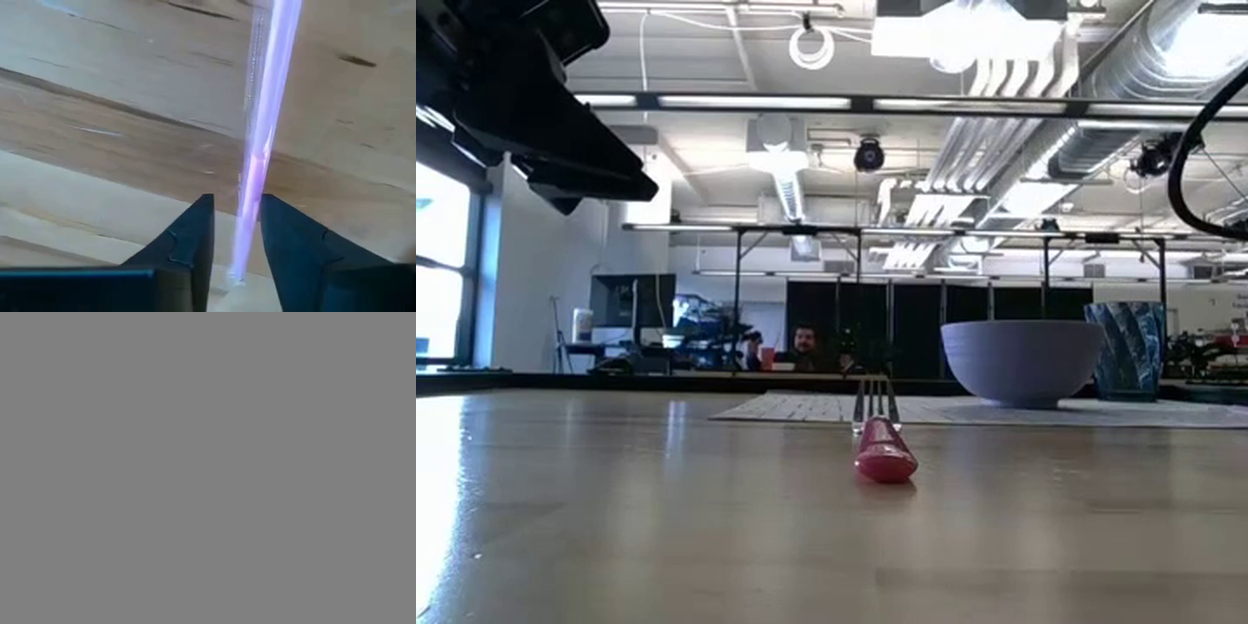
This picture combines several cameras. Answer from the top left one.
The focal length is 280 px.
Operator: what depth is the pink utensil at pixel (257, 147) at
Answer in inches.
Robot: I'd estimate 4.0 inches.
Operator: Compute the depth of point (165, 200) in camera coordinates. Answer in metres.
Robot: Somewhere near 0.136 metres.
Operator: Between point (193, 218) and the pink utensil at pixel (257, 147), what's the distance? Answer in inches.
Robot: approx 1.4 inches
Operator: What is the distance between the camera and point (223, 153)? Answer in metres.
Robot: The depth is 0.108 metres.
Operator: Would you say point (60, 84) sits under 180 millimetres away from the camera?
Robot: Yes.
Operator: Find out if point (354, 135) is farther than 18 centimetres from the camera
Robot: No.
